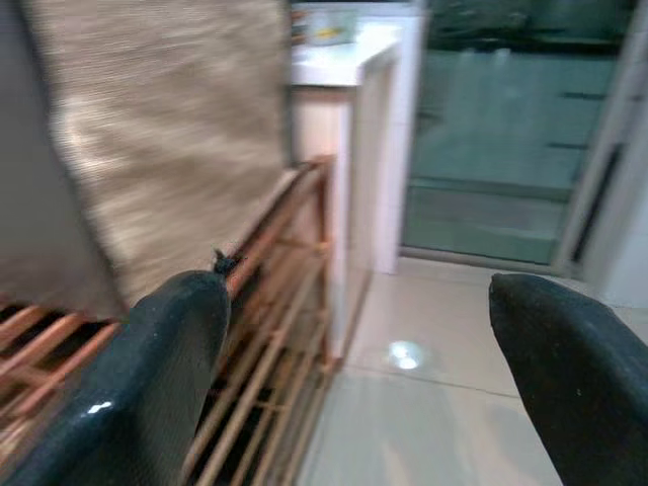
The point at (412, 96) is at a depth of 1.20 m.
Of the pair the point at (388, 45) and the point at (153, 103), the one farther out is the point at (388, 45).
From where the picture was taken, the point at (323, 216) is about 0.85 m away.
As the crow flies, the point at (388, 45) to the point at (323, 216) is 0.44 m.
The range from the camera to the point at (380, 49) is 0.88 m.
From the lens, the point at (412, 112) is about 1.22 m away.
